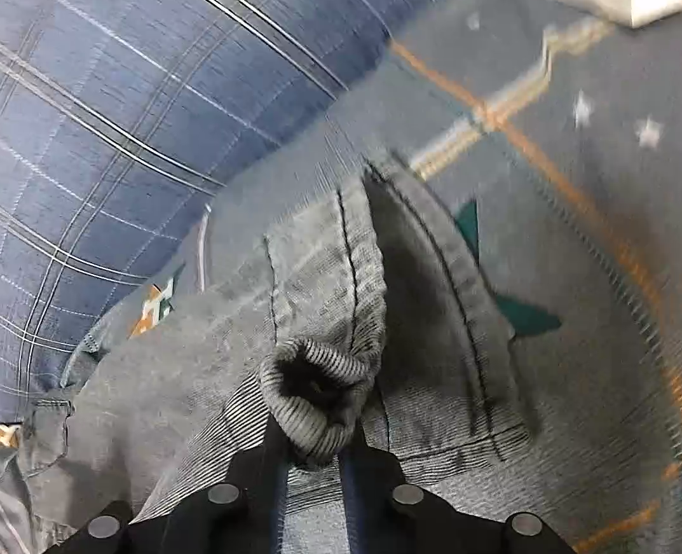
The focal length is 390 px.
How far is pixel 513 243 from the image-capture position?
0.18 meters

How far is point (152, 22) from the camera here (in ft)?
0.83

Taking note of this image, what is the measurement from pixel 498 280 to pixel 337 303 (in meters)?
0.08

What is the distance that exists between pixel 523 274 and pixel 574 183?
0.06 metres

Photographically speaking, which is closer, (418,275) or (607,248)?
(607,248)

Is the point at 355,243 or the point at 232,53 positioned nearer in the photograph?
the point at 355,243

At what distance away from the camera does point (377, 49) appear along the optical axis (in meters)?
0.31

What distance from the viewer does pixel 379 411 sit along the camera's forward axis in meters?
0.18

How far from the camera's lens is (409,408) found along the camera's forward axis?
6.95 inches

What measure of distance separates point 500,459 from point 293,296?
13.4 cm

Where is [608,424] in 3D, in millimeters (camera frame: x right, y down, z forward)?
(118, 59, 131)

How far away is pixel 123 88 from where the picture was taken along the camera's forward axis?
281 millimetres

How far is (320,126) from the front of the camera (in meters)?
0.32

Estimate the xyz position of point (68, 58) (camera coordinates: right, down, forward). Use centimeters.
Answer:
(-23.6, -20.7, 24.8)

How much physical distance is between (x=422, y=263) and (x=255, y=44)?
0.24 meters

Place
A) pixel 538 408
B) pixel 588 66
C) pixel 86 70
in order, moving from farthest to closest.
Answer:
1. pixel 86 70
2. pixel 588 66
3. pixel 538 408

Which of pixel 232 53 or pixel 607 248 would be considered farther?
pixel 232 53

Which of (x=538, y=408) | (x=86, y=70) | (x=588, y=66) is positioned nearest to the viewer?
(x=538, y=408)

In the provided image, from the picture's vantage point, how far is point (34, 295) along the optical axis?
15.06 inches

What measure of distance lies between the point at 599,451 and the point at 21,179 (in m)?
0.51

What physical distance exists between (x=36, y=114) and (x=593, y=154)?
44.4 centimetres

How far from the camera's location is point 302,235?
0.761 ft

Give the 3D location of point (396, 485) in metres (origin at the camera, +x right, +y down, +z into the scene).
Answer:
(0.014, 0.047, 0.079)
